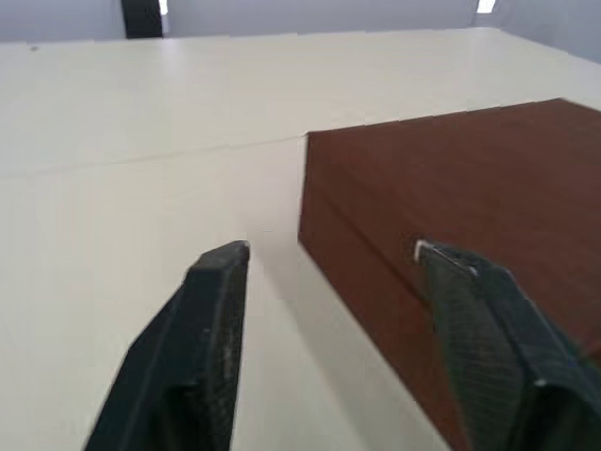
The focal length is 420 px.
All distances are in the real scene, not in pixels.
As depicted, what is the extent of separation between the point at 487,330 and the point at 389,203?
99mm

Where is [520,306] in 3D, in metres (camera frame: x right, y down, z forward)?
(0.035, 0.013, 0.067)

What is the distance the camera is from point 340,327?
21.8cm

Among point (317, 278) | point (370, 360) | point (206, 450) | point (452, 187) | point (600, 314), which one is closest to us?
point (206, 450)

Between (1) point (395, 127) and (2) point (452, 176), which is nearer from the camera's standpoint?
(2) point (452, 176)

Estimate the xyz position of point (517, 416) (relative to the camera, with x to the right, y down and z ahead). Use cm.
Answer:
(3.1, 2.7, 6.0)

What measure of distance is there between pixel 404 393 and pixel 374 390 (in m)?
0.014

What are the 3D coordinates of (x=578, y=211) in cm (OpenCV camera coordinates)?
(10.7, -0.6, 16.0)

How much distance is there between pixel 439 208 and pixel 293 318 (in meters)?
0.102

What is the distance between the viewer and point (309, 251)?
257 millimetres

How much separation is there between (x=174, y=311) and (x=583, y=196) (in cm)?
17.3

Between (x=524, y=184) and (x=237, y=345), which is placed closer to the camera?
(x=237, y=345)

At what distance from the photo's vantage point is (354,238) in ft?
0.674

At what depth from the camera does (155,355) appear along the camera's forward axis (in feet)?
0.203

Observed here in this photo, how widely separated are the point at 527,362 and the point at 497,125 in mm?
202

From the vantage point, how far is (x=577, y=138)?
0.222 metres

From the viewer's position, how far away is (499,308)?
0.217 feet

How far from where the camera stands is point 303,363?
19.7cm

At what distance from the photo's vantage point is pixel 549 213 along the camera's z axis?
0.515 feet

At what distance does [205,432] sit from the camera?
2.43 inches

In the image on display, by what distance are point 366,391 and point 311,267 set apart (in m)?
0.085

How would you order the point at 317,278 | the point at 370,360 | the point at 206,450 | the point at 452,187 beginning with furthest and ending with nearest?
the point at 317,278, the point at 370,360, the point at 452,187, the point at 206,450

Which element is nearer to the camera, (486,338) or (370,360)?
(486,338)
